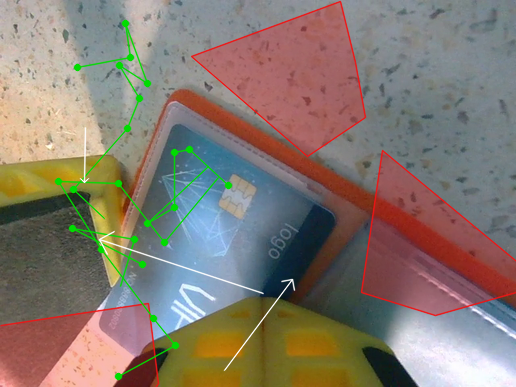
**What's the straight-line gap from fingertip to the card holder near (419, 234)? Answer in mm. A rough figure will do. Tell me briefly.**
48 mm from the fingertips.

